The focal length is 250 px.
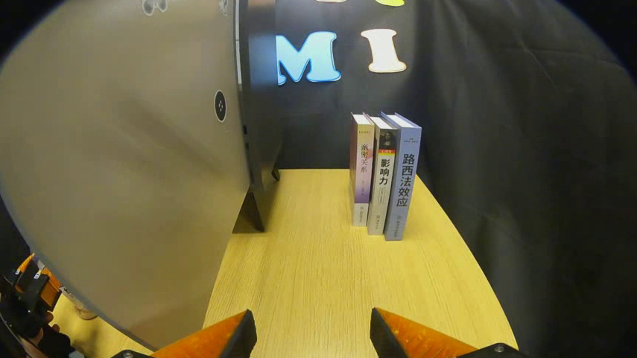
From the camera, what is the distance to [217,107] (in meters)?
0.253

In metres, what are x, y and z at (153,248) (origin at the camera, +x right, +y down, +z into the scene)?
(-0.110, 0.049, 0.124)

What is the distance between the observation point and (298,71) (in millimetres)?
826

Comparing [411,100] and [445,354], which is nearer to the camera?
[445,354]

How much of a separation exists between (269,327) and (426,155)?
0.929m

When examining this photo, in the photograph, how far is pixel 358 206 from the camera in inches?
18.30

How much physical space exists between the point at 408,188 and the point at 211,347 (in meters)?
0.376

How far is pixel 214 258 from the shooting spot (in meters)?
0.220

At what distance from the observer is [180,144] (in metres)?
0.171

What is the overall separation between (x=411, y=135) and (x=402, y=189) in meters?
0.107

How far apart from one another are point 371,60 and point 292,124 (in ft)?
1.486

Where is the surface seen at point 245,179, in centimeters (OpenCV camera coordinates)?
(-11.6, 0.0, 36.7)

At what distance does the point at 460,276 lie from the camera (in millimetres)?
330

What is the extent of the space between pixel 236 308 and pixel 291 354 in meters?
0.120

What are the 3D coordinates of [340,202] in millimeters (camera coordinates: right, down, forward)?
(52, 64, 564)

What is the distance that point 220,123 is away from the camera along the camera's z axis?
0.854 feet

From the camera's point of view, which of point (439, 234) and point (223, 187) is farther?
point (439, 234)

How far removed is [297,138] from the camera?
871 mm

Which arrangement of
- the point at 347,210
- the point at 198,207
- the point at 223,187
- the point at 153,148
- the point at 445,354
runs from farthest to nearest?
the point at 347,210 → the point at 223,187 → the point at 198,207 → the point at 153,148 → the point at 445,354

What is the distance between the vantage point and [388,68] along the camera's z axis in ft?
2.816

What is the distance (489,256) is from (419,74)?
872 millimetres

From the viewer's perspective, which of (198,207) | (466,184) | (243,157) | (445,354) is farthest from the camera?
(466,184)

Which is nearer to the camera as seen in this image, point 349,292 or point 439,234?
point 349,292
